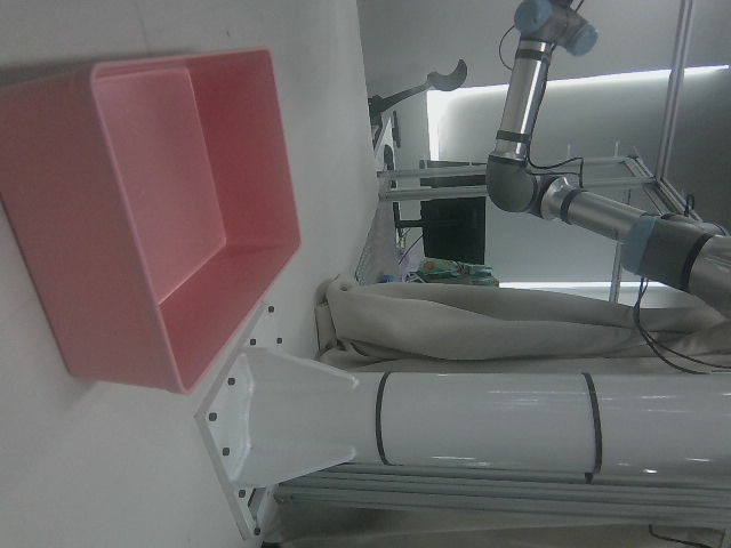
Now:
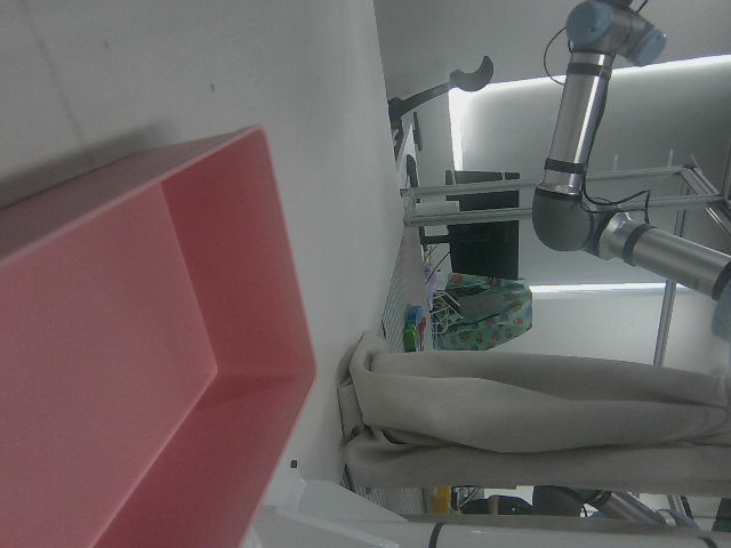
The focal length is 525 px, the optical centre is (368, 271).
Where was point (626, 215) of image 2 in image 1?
[564, 180]
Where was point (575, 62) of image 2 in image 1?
[521, 48]
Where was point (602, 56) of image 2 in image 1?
[543, 44]
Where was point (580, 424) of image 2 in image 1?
[513, 336]
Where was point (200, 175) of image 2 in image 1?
[222, 84]
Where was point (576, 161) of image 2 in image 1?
[522, 132]
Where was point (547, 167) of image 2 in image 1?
[498, 137]
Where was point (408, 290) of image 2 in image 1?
[381, 263]
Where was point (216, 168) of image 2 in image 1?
[234, 79]
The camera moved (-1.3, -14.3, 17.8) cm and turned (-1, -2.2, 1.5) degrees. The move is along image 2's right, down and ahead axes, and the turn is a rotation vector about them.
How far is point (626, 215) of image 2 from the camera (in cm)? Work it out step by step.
Same point in image 1: (564, 180)
Lens distortion: small
With the camera's turn undone = (564, 180) rotated by (1, 2.2, -1.5) degrees = (585, 164)
Shift in y = 164 − 215 = -51 px
Pixels from centre = 164 − 271 = -107 px
Depth = (focal length × move down − pixels from centre × move ahead) ÷ shift = (525 × (-14.3) − (-107) × 17.8) ÷ (-51) = (-7507.5 − (-1904.6)) ÷ (-51) = -5602.9 ÷ (-51) = 109.9 cm
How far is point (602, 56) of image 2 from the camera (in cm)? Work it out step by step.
Same point in image 1: (543, 44)
Lens distortion: small
With the camera's turn undone = (543, 44) rotated by (1, 2.2, -1.5) degrees = (561, 25)
Shift in x = 561 − 602 = -41 px
Pixels from centre = 561 − 368 = 193 px
Depth = (focal length × move right − pixels from centre × move ahead) ÷ shift = (525 × (-1.3) − 193 × 17.8) ÷ (-41) = (-682.5 − 3435.4) ÷ (-41) = -4117.9 ÷ (-41) = 100.4 cm
